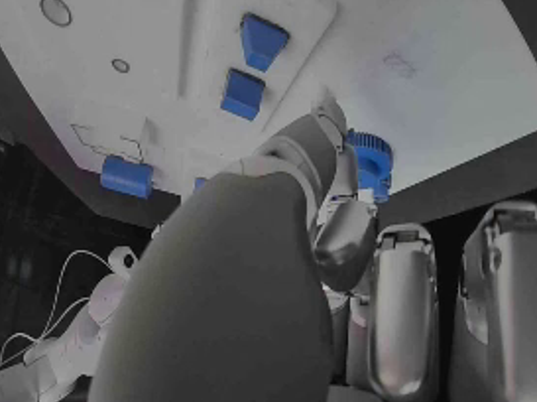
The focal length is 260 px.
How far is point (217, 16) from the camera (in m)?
0.108
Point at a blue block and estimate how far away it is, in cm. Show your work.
Position in the image: (264, 40)
Edge pixels: (248, 65), (269, 23)
Size in pixels = √((269 - 248)² + (65 - 23)²) = 47 px
Physical size ≈ 2.0 cm
Distance from the camera = focal length · physical size / size in pixels = 260 · 2.0 / 47 = 11.1 cm
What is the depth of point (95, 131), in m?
0.181
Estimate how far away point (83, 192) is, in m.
0.428
